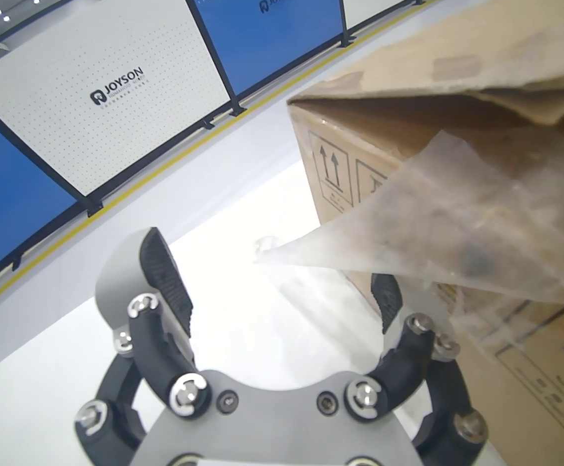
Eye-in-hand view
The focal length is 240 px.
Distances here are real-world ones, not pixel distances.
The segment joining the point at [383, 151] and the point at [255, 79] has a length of 2.4 m.
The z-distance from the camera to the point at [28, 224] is 1.6 m.
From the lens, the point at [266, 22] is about 1.9 m away.
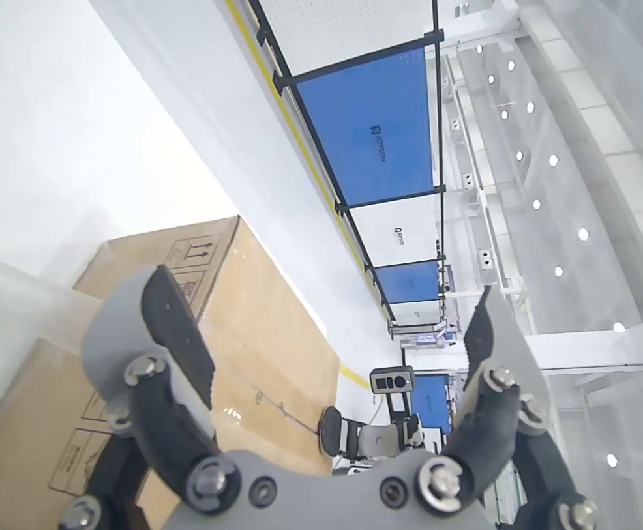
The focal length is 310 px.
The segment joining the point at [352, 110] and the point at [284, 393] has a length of 2.5 m.
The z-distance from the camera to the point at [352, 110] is 2.4 m.
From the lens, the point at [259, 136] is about 2.0 m away.
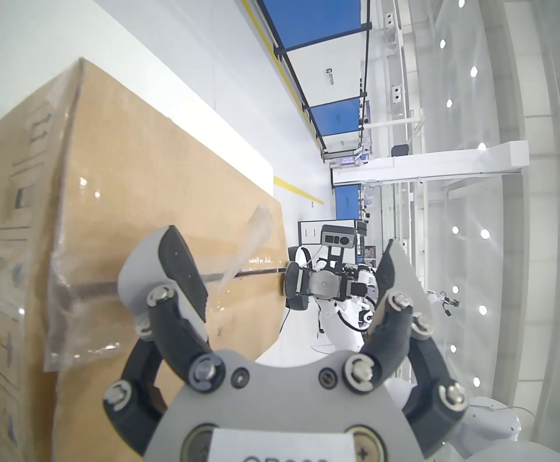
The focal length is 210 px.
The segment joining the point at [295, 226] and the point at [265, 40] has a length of 2.3 m.
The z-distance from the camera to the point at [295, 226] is 3.2 m.
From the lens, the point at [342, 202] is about 7.3 m away.
